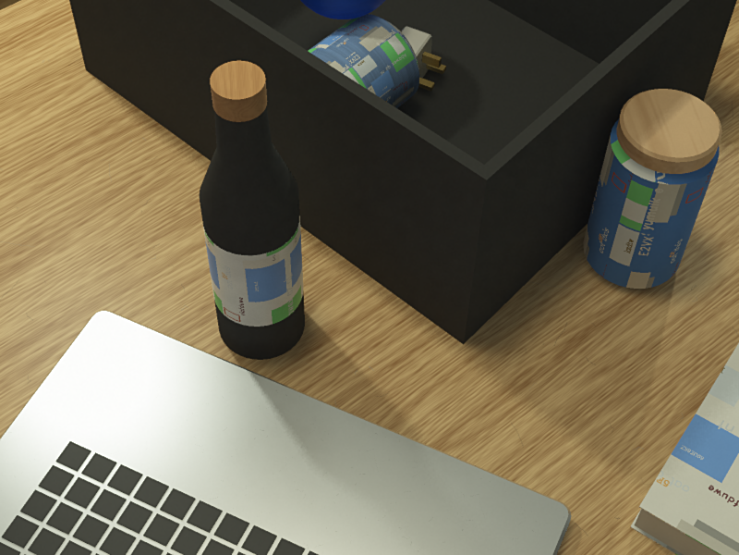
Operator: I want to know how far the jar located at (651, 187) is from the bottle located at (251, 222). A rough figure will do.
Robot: roughly 26cm
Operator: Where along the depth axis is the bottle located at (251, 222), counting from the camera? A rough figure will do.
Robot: roughly 70cm
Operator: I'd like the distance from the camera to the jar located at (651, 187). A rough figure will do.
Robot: roughly 76cm
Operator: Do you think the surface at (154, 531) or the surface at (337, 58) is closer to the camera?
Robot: the surface at (154, 531)
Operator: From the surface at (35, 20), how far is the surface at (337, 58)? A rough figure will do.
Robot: roughly 30cm
